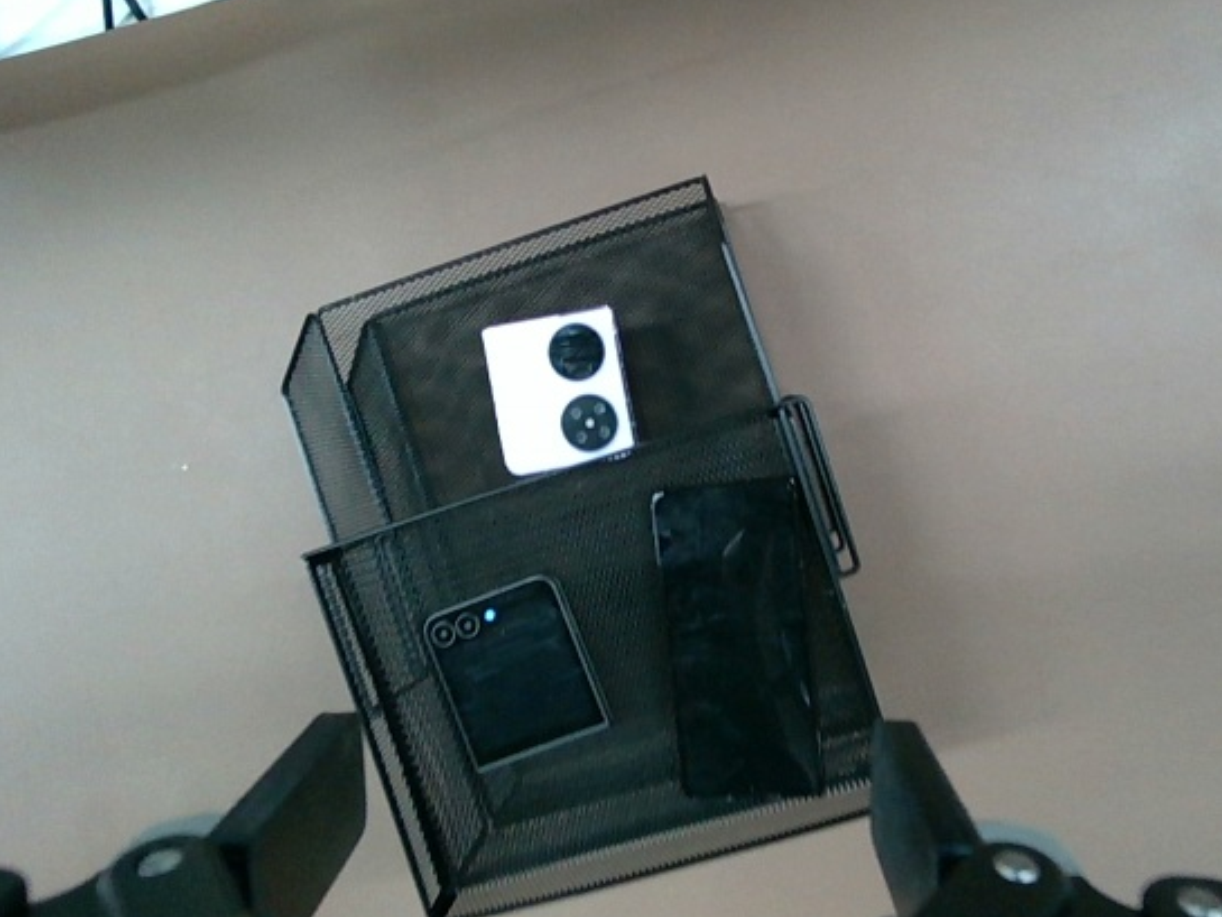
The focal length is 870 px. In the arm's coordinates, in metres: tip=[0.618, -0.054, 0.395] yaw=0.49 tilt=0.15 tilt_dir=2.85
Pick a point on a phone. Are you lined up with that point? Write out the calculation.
Phone: at (729, 554)
Going straight down, the gripper lands at: (713, 542)
Gap right in the picture: about 0.008 m
Gap up in the picture: about -0.006 m
Picture right, in the arm's axes = (cos(yaw), sin(yaw)) = (cos(0.49), sin(0.49)) = (0.882, 0.471)
Picture up, in the arm's axes = (-sin(yaw), cos(yaw)) = (-0.471, 0.882)
Move = gap right * picture right + gap up * picture up = 0.008 * (0.882, 0.471) + (-0.006) * (-0.471, 0.882) = (0.010, -0.002) m
Target = tip + move = (0.618, -0.054) + (0.010, -0.002) = (0.628, -0.056) m
Length of the move = sqrt(0.010^2 + (-0.002)^2) = 0.010 m
Lined up (within 0.02 m)? 0.010 < 0.02, so yes
